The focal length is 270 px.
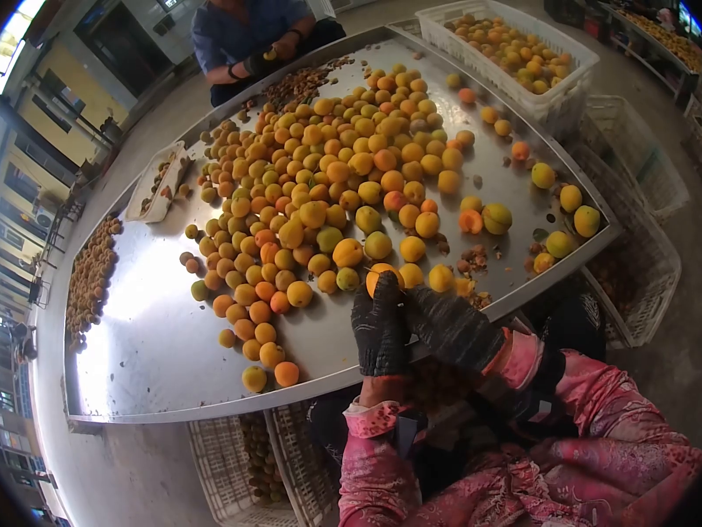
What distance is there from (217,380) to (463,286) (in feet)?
1.681

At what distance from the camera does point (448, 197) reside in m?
0.492

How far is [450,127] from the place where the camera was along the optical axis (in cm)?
51.9

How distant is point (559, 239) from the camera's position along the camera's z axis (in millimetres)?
346

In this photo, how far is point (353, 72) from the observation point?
27.53 inches

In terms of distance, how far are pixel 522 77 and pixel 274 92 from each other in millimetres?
771

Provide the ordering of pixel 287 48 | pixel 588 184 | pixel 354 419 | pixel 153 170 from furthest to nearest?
pixel 153 170 > pixel 287 48 > pixel 588 184 > pixel 354 419

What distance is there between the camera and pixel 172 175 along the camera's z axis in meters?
0.731

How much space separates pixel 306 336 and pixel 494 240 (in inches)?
15.26

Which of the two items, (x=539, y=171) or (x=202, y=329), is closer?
(x=539, y=171)

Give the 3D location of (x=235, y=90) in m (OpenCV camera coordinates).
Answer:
(-0.437, -0.639, 0.788)

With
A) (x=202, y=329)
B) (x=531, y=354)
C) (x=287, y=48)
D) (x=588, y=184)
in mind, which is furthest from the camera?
(x=287, y=48)

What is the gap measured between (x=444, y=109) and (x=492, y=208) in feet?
1.039

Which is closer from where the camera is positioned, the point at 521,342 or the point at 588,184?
the point at 521,342

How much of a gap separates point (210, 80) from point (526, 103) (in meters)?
1.038

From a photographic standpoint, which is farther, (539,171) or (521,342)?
(539,171)

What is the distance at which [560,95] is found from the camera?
0.369m

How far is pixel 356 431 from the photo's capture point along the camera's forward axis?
283mm

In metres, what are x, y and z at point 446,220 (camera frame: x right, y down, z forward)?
(0.188, -0.084, 0.505)

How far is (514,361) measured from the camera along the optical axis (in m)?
0.239

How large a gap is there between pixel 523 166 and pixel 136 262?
116.3 cm

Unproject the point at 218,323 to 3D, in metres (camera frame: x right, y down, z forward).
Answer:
(-0.290, 0.136, 0.533)

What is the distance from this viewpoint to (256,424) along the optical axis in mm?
774
